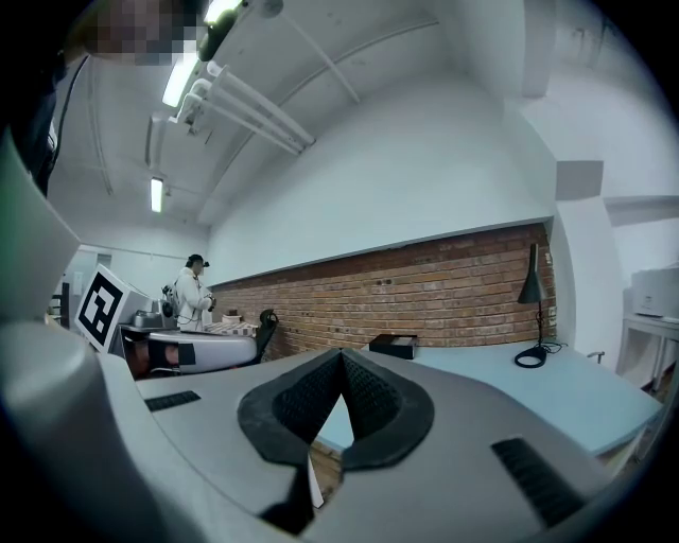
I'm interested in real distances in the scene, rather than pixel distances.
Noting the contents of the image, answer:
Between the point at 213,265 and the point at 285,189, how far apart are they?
2799mm

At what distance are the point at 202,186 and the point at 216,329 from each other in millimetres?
2687

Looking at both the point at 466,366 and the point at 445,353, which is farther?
the point at 445,353

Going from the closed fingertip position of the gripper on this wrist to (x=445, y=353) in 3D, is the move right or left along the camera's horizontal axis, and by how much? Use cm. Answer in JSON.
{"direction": "right", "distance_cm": 57.3}

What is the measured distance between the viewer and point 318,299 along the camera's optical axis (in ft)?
4.612

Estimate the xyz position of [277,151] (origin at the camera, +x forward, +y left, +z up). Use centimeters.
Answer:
(188.6, 93.2, 170.0)

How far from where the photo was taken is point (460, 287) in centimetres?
82.3

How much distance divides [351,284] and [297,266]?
608 millimetres

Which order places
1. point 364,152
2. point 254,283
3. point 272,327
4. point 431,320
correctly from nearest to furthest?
1. point 431,320
2. point 364,152
3. point 272,327
4. point 254,283

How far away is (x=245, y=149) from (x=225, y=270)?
2.045 meters

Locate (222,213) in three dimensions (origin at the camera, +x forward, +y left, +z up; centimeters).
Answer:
(309.8, 279.9, 131.2)

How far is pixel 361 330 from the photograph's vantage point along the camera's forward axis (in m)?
1.152

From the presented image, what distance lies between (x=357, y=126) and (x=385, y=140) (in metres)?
0.413

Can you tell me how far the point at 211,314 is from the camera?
10.862 feet

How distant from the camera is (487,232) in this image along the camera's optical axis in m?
0.752

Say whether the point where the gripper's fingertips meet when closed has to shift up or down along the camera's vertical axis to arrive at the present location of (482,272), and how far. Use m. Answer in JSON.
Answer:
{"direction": "up", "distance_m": 0.041}

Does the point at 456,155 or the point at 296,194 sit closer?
the point at 456,155

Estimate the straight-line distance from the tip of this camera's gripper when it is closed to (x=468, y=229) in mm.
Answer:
963

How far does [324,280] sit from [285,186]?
1.199 m

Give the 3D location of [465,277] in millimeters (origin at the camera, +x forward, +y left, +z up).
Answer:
(814, -725, -43)

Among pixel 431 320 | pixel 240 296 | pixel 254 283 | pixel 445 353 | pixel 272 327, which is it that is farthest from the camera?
pixel 240 296

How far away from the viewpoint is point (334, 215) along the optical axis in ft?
4.016

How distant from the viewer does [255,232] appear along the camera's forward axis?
195.0cm

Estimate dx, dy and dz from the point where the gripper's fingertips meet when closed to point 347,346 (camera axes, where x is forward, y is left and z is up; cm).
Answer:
(109.5, -4.4, -55.4)

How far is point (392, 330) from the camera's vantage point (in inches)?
40.49

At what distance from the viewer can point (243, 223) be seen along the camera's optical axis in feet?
7.317
